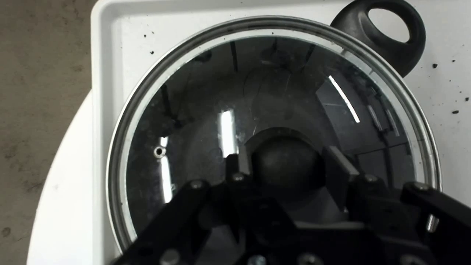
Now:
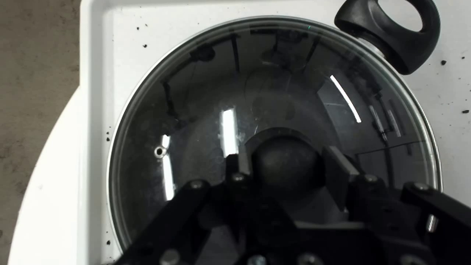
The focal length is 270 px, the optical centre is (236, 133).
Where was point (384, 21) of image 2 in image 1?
[373, 32]
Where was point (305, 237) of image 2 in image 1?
on the gripper
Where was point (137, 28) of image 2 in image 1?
[144, 35]
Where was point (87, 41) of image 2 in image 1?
[97, 48]
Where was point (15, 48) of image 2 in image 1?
[18, 49]
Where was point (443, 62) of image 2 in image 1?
[434, 65]
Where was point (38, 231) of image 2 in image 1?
[54, 227]
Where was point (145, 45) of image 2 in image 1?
[152, 52]
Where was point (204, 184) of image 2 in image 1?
on the gripper
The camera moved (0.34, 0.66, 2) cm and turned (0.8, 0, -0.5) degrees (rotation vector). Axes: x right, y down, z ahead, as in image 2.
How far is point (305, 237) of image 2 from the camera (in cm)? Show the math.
In image 1: it moves with the camera, so can't triangulate
Depth ≈ 8.2 cm
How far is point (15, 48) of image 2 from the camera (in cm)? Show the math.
In image 1: (18, 49)
Lens distortion: small
With the camera's turn undone = (18, 49) rotated by (-0.8, 0, 0.5) degrees = (20, 51)
Shift in x = 20 - 15 = 5 px, too small to triangulate
Depth ≈ 106.0 cm
